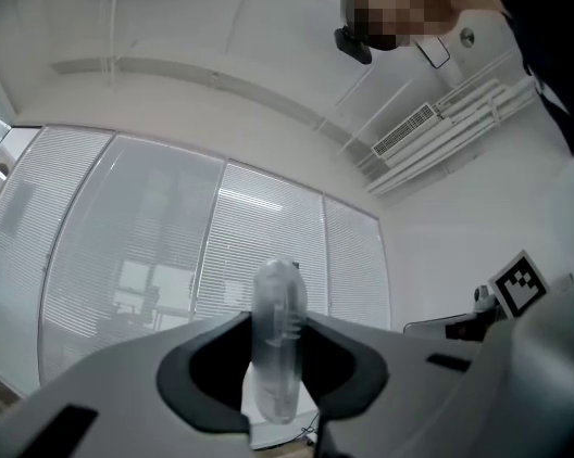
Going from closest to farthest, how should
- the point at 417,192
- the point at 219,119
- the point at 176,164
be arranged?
the point at 176,164, the point at 219,119, the point at 417,192

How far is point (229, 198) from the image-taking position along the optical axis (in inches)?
46.57

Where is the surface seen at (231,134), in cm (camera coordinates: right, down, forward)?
(-51.2, -91.4, 138.6)

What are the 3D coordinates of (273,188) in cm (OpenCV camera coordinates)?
(-11.6, -36.2, 142.8)

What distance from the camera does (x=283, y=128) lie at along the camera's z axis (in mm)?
1807

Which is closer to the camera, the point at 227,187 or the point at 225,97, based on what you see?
the point at 227,187

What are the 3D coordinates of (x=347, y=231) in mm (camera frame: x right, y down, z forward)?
(648, 27, 1737)

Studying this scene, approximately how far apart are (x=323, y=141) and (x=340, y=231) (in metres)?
1.325

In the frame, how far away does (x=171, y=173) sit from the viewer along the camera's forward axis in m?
0.995

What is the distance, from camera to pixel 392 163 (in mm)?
1891

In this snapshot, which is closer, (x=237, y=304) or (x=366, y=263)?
(x=237, y=304)

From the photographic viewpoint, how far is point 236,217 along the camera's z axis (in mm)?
1158

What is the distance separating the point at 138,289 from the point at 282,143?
5.924ft

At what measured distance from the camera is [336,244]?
1582 mm

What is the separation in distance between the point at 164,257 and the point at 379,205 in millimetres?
2665

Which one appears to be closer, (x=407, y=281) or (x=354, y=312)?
(x=354, y=312)

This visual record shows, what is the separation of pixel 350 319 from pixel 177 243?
5.103ft

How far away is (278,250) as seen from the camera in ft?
4.087

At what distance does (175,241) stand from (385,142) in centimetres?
227.9

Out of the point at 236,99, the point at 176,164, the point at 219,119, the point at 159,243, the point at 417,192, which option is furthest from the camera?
the point at 417,192

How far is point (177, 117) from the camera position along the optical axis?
1147 millimetres

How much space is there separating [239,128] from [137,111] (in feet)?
3.301

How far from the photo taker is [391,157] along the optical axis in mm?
1831
